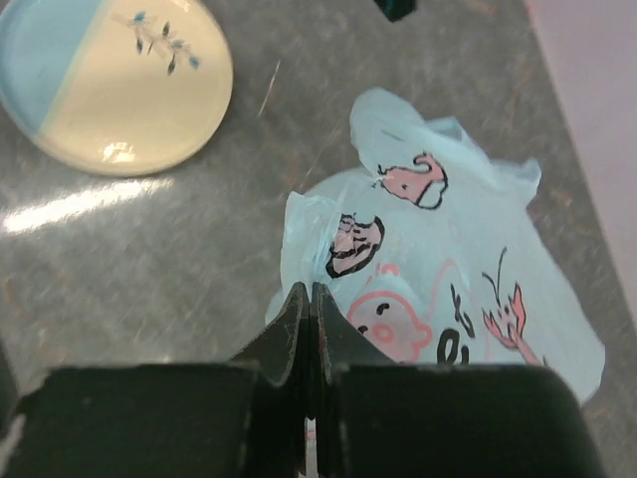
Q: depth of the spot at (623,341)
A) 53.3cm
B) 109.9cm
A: A
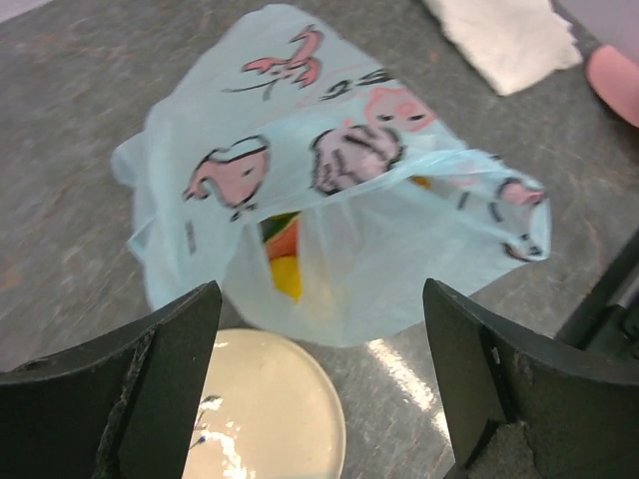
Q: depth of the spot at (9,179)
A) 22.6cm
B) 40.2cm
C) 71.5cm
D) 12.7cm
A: B
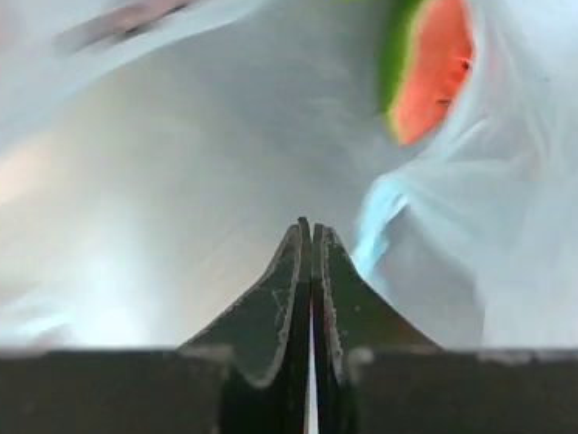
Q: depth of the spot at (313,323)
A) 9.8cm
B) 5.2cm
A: A
